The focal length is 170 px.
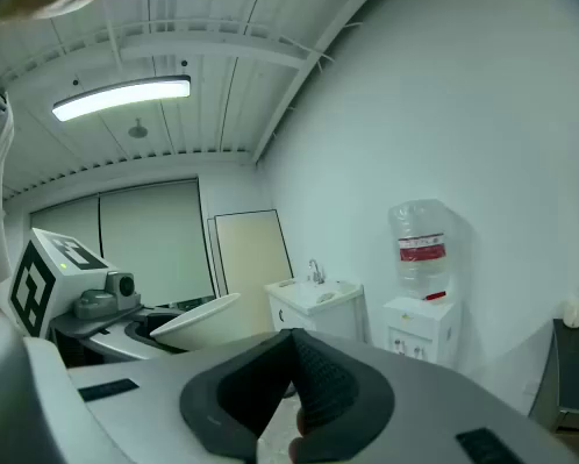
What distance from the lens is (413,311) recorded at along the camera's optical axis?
0.620 metres

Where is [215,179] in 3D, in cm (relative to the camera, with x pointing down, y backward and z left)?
(-84.0, -263.2, 116.9)

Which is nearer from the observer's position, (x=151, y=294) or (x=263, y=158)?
(x=151, y=294)

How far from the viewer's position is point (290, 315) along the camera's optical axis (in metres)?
1.404

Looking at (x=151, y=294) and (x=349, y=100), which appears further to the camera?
(x=151, y=294)

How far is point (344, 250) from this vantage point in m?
1.395

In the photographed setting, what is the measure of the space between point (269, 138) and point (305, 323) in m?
2.487

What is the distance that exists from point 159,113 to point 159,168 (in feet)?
3.392

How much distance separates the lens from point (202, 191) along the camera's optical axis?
8.280ft

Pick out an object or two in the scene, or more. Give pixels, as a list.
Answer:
- ceiling light (123, 98)

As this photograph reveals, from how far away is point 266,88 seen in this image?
64.69 inches

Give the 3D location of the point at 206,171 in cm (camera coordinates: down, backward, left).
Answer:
(-97.7, -260.0, 132.4)

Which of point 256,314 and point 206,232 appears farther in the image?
point 206,232

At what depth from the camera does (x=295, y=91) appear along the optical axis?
1.523 m

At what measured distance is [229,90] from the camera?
1.545m

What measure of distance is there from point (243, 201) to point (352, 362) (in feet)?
9.194

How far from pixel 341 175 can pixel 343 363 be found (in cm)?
143.2

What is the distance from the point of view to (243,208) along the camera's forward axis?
2.688 meters
